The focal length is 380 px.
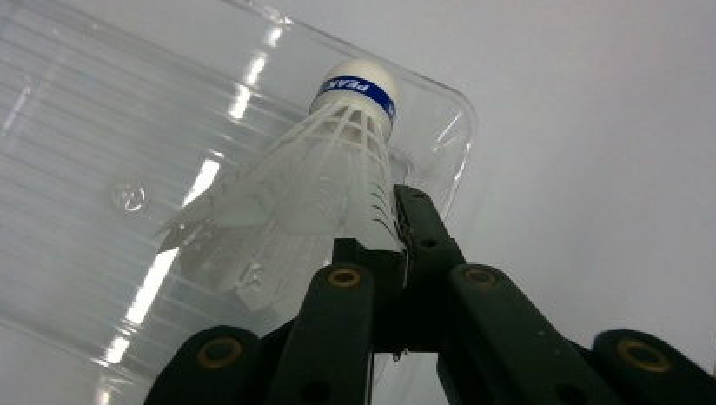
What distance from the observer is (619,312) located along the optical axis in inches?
7.82

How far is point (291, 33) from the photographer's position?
0.664ft

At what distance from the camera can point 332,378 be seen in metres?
0.051

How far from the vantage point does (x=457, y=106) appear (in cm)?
20.5

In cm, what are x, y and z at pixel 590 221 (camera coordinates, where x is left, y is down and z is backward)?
(-12.5, 1.0, -20.3)

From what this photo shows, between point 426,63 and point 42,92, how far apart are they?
19.8cm

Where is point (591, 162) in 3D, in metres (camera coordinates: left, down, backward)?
(-0.129, -0.022, -0.208)

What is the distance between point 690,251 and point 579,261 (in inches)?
2.55

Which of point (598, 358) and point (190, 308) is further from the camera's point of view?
point (190, 308)

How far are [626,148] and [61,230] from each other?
0.979 feet

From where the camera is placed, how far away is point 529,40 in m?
0.214

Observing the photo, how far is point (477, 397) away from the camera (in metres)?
0.065

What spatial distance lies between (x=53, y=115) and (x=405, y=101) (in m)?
0.179

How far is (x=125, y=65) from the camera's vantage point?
0.192 metres

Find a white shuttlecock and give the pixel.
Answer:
[322,183]

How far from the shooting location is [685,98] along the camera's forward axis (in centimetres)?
21.7

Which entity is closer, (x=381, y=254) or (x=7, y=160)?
(x=381, y=254)

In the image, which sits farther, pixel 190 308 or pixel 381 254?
pixel 190 308
